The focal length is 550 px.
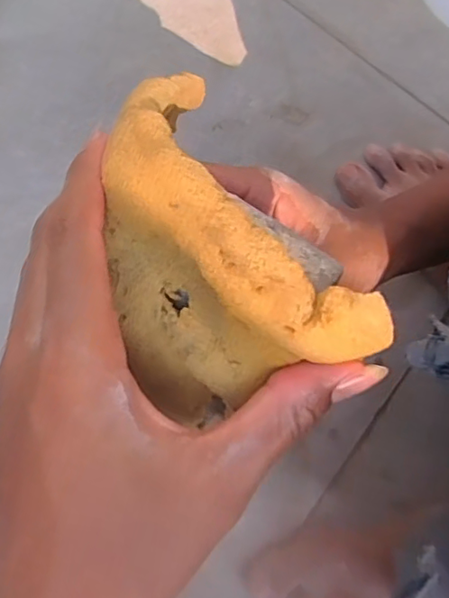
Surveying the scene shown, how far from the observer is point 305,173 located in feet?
1.794

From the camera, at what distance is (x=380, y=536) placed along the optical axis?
0.534m

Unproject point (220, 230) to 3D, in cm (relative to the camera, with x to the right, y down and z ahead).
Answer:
(-0.2, -2.2, 16.1)

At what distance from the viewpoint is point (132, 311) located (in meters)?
0.207

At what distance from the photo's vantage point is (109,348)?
0.171 m

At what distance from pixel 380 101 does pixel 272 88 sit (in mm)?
111

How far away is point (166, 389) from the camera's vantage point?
0.217m

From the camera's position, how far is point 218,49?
0.531 meters

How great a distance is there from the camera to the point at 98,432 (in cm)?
16.2

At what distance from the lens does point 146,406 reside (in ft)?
0.581

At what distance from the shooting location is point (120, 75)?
517mm

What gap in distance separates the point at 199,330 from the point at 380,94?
452 millimetres

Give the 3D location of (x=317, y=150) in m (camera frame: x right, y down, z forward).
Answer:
(0.091, -0.153, 0.545)

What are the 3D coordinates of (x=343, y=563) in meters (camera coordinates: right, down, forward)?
(0.091, 0.201, 0.521)

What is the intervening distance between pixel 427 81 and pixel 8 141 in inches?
16.86
